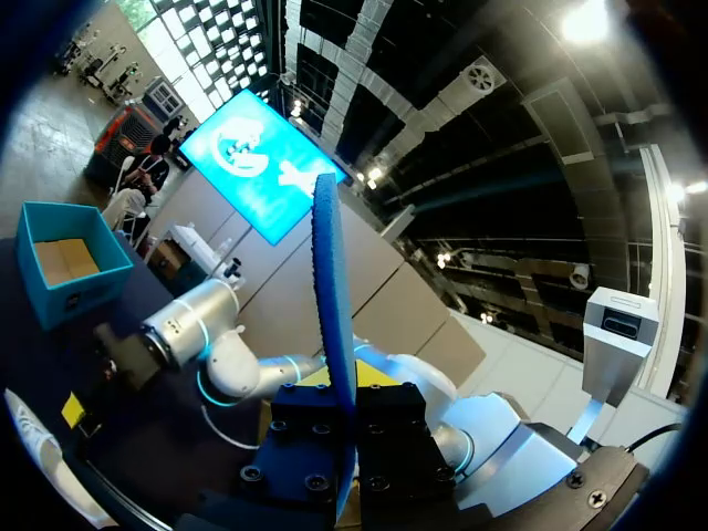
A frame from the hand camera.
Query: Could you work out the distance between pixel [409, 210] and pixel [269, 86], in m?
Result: Roughly 6.3 metres.
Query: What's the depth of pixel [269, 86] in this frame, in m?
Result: Roughly 5.6 metres.
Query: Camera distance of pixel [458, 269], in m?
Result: Roughly 7.3 metres.
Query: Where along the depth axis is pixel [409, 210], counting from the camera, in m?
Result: Roughly 6.6 metres.
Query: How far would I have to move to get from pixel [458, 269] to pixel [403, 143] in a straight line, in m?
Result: Roughly 4.5 metres.
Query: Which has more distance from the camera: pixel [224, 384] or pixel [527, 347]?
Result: Pixel [527, 347].
